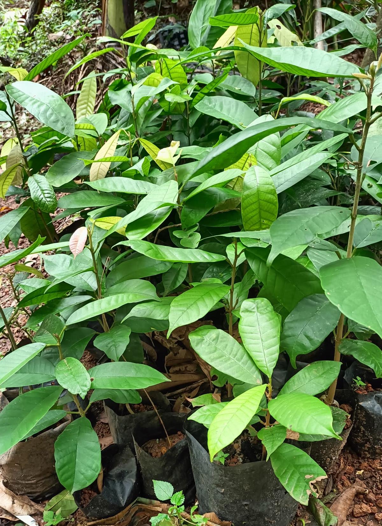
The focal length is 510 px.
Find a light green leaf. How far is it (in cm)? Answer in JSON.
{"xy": [302, 61], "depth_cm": 70.3}
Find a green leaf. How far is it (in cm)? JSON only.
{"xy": [254, 136], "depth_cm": 66.1}
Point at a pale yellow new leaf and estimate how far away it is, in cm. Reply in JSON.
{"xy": [102, 153], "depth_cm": 109.8}
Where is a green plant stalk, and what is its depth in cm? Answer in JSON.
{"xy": [351, 229], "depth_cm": 77.4}
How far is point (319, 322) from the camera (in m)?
0.814
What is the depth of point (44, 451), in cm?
106.1
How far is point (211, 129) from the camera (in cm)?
128.4
